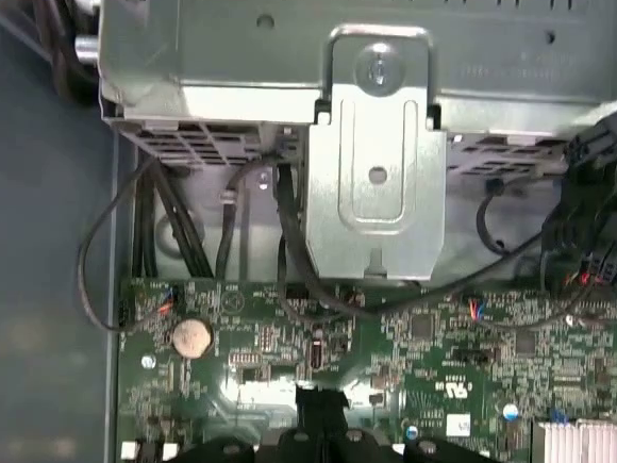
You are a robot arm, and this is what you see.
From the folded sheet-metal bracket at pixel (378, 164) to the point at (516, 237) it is 14.3 cm.
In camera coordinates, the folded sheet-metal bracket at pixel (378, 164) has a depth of 14.8 cm.
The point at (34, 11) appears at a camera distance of 13.2 cm.
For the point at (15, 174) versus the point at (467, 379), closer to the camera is the point at (15, 174).
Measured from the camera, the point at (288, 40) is 14.9 cm away.
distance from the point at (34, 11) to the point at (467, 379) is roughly 25.1 cm
